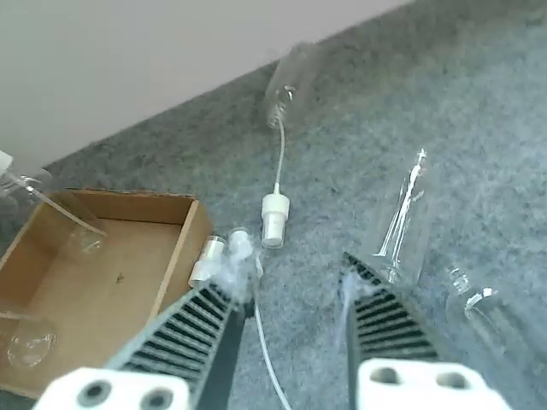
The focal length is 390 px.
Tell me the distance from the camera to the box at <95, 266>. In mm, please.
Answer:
340
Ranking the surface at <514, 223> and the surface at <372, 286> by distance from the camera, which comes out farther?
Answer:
surface at <514, 223>
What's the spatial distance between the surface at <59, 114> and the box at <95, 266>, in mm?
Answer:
174
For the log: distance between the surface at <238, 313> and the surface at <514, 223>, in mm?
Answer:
253
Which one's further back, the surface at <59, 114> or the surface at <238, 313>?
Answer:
surface at <59, 114>
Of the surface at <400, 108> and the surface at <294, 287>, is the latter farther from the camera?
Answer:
No.
